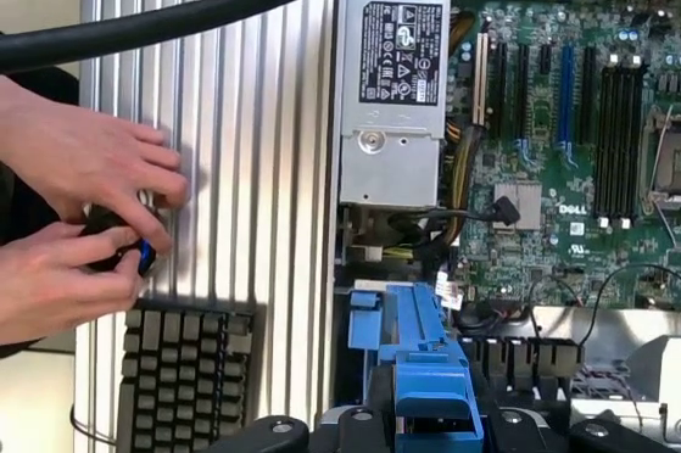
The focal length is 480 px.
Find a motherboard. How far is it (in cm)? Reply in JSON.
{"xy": [626, 110], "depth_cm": 44.8}
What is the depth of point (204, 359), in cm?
44.5
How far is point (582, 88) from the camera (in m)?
0.445
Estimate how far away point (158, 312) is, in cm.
44.7
